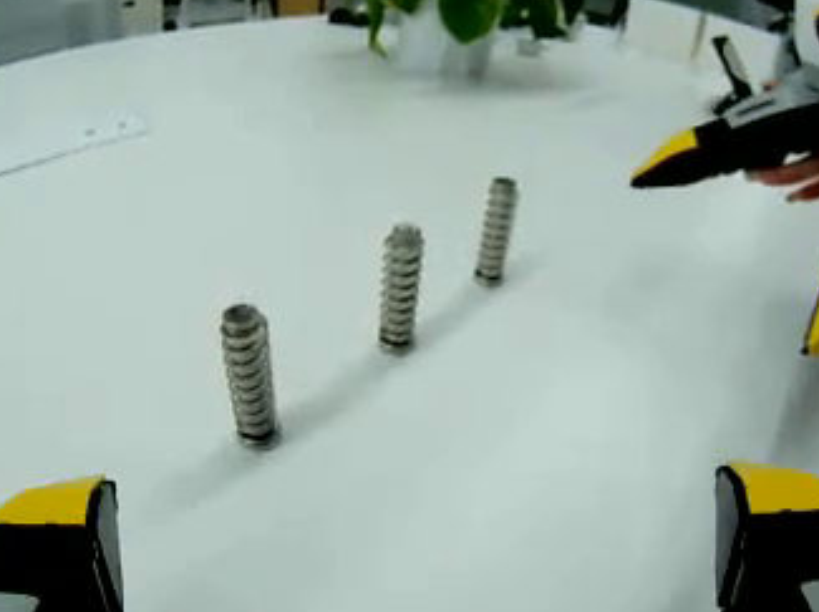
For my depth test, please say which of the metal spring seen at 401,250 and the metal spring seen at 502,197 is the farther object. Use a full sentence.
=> Between the metal spring seen at 401,250 and the metal spring seen at 502,197, the object deeper in the scene is the metal spring seen at 502,197.
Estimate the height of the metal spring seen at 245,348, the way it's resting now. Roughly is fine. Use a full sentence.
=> In this pose, the height of the metal spring seen at 245,348 is 59 mm.
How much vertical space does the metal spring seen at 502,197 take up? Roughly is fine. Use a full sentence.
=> The metal spring seen at 502,197 stands 56 mm high.
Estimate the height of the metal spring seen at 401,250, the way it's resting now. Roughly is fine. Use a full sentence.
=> In this pose, the height of the metal spring seen at 401,250 is 58 mm.
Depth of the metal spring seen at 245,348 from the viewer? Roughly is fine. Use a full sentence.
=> From where the picture was taken, the metal spring seen at 245,348 is about 157 mm away.
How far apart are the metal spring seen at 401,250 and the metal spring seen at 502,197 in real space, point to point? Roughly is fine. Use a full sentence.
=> Going straight from the metal spring seen at 401,250 to the metal spring seen at 502,197 covers 79 mm.
